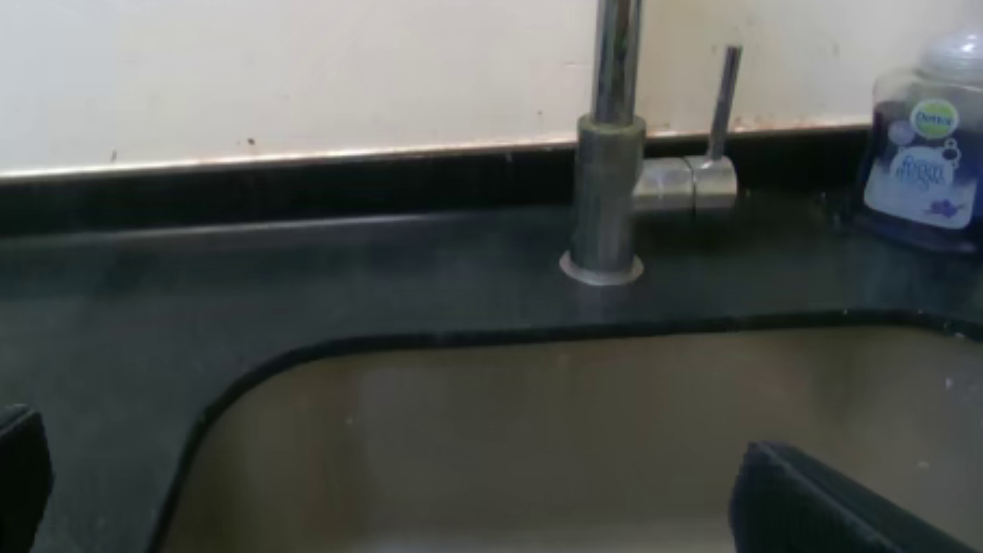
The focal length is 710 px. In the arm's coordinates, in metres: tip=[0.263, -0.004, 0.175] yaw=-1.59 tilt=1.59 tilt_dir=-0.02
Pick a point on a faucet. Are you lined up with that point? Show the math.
Faucet: at (629, 59)
Spot straight below the gripper: below the picture
Error right in the picture: about 0.117 m
Error up in the picture: about 0.297 m
Picture right, in the arm's axes = (cos(yaw), sin(yaw)) = (cos(-1.59), sin(-1.59)) = (-0.019, -1.000)
Picture up, in the arm's axes = (-sin(yaw), cos(yaw)) = (1.000, -0.019)
Move = error right * picture right + error up * picture up = 0.117 * (-0.019, -1.000) + 0.297 * (1.000, -0.019) = (0.295, -0.123) m
Goal = tip + move = (0.263, -0.004) + (0.295, -0.123) = (0.558, -0.127) m
Length of the move = sqrt(0.295^2 + (-0.123)^2) = 0.320 m
Lined up (within 0.02 m)? 0.320 >= 0.02, so no
